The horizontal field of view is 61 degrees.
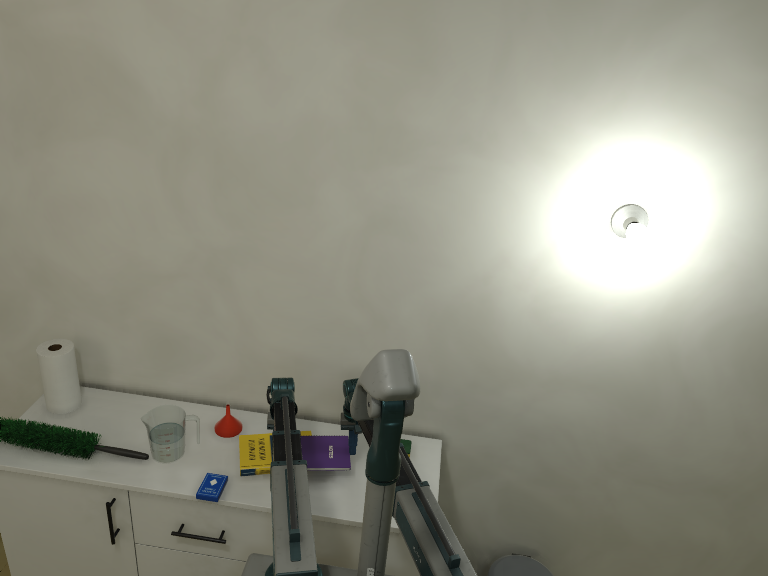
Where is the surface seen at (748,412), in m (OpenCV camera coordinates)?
(1.157, 0.395, 2.075)

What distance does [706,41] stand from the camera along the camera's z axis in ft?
5.33

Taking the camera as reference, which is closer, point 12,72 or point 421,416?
point 12,72

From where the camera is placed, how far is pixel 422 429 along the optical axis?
226.1 centimetres

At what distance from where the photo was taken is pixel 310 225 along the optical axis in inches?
77.64

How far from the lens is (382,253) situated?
198.4 cm

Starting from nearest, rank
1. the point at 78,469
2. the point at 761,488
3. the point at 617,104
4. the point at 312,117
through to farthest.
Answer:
the point at 617,104
the point at 312,117
the point at 78,469
the point at 761,488

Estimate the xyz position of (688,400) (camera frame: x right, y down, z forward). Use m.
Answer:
(0.970, 0.358, 2.083)

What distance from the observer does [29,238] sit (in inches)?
83.12

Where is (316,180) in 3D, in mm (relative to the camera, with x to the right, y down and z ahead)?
(-197, -313, 1907)

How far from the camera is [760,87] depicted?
165.5 centimetres

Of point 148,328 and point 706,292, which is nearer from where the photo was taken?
point 706,292

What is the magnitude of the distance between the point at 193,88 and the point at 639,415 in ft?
5.59

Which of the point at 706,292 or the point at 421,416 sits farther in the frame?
the point at 421,416

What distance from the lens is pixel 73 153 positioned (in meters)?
1.96

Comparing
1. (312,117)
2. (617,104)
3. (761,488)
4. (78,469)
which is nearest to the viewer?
(617,104)

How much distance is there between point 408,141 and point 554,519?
1.47m

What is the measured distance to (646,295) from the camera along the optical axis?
1941mm

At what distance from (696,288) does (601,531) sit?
99.8cm

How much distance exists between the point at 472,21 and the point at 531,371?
42.27 inches

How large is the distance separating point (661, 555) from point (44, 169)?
2.48m

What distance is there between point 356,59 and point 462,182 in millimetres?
443

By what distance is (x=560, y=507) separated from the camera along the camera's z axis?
234.1 centimetres
